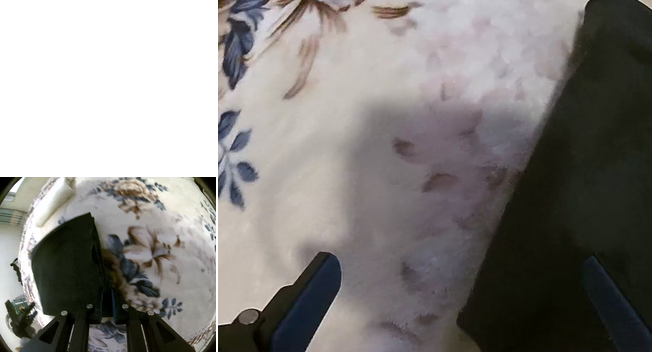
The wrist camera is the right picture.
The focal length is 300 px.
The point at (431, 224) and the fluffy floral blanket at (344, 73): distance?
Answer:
104 mm.
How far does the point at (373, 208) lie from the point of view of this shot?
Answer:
160 mm.
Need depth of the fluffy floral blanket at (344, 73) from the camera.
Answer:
166 mm.
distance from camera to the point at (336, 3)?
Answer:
171 mm.
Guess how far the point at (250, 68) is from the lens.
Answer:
161 mm.
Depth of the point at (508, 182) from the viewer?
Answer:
170 mm.
